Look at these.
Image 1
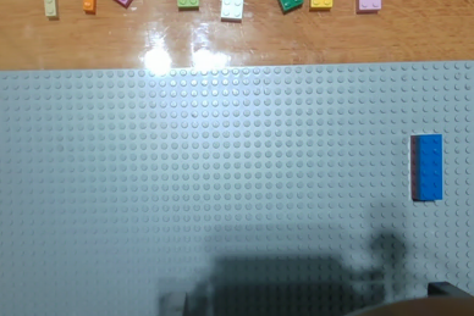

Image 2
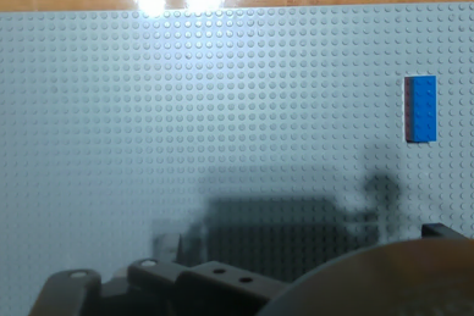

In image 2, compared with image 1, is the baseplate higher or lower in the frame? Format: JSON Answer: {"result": "higher"}
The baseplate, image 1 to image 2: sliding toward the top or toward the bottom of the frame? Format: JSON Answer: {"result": "toward the top"}
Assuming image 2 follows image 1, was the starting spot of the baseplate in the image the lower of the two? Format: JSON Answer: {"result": "yes"}
